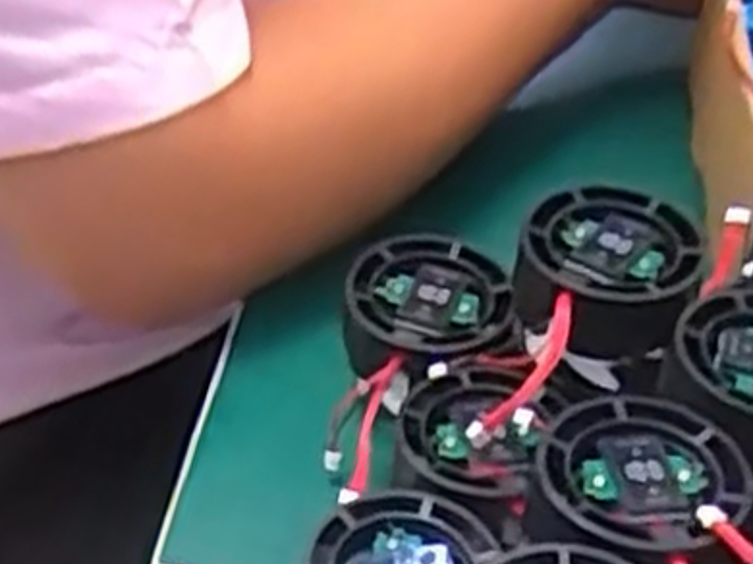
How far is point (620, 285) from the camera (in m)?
0.398
